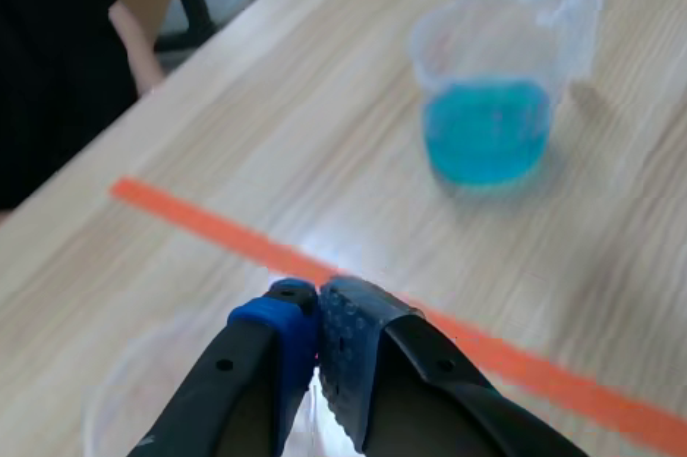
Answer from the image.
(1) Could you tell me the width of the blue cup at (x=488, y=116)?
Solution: ~2.9 inches
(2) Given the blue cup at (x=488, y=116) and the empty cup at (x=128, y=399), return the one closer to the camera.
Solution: the empty cup
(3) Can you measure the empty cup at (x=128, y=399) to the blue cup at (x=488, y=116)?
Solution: ~9.5 inches
